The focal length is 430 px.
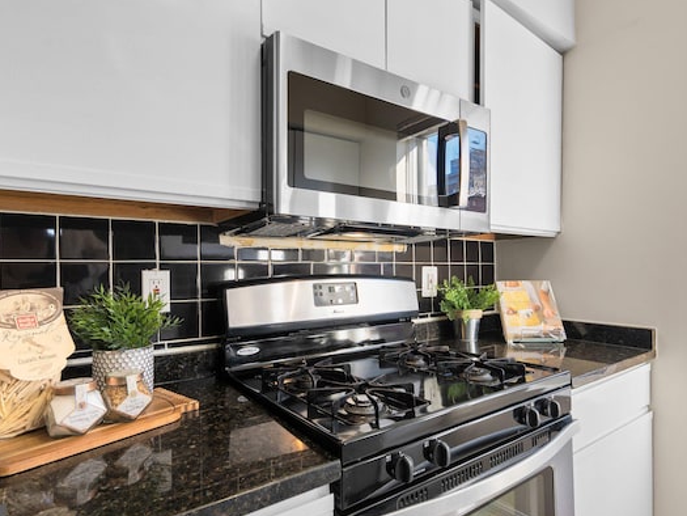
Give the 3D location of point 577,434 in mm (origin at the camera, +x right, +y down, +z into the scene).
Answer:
(675, 508, 1248)

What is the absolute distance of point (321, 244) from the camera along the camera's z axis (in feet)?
4.72

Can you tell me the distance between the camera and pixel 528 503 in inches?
42.5

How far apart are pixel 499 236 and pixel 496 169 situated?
583 mm

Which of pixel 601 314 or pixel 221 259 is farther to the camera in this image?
pixel 601 314

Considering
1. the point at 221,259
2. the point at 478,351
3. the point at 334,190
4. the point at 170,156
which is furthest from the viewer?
the point at 478,351

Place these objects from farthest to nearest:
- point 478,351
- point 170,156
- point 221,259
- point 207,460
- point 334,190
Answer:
point 478,351 → point 221,259 → point 334,190 → point 170,156 → point 207,460

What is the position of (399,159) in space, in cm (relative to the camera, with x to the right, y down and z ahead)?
(15, -27, 116)

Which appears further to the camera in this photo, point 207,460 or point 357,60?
point 357,60

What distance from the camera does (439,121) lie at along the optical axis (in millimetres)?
1232

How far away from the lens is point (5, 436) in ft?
2.36

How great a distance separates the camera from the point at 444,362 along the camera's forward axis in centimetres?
122

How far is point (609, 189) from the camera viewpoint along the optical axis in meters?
1.67

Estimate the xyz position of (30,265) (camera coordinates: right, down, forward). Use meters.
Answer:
(-0.72, 0.02, 0.97)

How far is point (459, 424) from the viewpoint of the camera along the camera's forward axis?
2.98 feet

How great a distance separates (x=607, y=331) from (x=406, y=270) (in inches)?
32.6

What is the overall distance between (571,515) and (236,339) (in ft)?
3.35

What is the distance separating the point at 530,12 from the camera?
1.54m

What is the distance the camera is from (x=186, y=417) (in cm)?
88

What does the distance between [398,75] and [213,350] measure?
0.93 metres

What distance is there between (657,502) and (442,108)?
1589 millimetres

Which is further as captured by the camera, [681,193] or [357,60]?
[681,193]

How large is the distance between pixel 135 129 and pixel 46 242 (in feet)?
1.33
